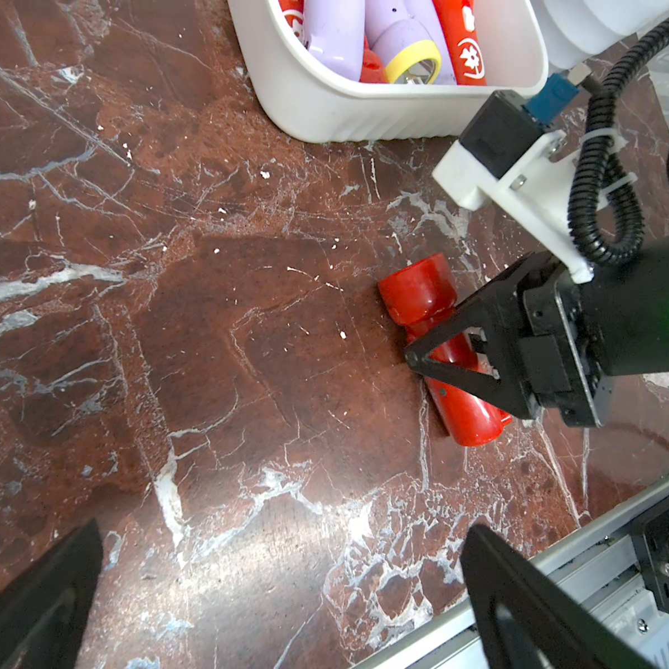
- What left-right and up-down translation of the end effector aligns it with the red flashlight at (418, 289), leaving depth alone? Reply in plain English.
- Lining the jaws up with the red flashlight at (418, 289) requires a translation of 9.3 cm to the right and 0.0 cm up.
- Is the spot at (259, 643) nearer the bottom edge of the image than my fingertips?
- Yes.
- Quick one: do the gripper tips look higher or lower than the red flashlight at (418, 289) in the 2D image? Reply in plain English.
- The gripper tips are lower in the 2D image.
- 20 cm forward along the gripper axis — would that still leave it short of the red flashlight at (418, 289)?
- No
